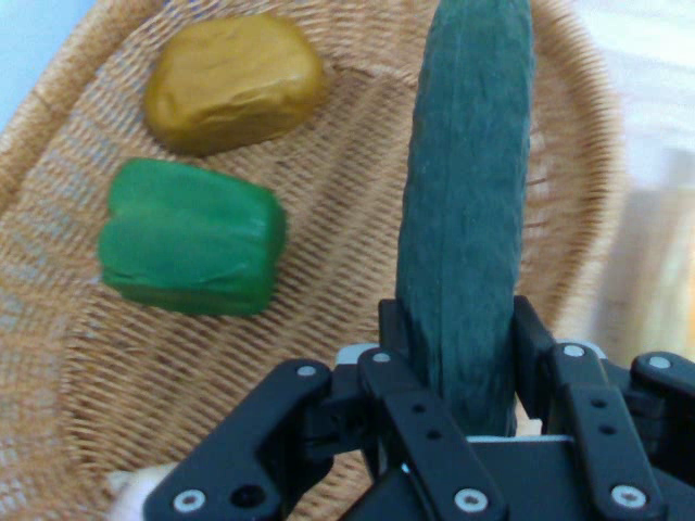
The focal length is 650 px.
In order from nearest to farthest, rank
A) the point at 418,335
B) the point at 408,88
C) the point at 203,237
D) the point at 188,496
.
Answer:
the point at 188,496 < the point at 418,335 < the point at 203,237 < the point at 408,88

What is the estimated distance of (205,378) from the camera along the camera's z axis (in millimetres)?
332

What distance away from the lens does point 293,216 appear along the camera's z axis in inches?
13.95

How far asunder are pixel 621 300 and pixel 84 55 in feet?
0.995

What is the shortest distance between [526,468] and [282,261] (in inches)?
9.74

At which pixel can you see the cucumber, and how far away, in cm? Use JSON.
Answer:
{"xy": [466, 207], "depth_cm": 17.0}

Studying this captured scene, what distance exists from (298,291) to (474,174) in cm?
18.5

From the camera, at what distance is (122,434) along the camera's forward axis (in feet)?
1.069

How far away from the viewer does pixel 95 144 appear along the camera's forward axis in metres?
0.360

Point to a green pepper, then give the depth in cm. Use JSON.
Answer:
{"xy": [191, 251], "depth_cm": 29.6}

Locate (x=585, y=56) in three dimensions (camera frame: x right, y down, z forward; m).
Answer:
(0.114, -0.097, 0.318)

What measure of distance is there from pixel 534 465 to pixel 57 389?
287 mm

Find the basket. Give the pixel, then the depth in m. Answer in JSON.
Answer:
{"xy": [326, 327], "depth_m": 0.335}

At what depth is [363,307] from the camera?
33.7 centimetres

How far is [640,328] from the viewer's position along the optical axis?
0.317 meters

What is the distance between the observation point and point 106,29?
1.152 feet

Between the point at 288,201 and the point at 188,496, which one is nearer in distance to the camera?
the point at 188,496

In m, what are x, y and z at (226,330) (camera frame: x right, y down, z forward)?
(-0.063, 0.037, 0.338)

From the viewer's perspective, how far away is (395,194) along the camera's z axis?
1.162ft

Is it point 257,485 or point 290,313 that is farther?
point 290,313
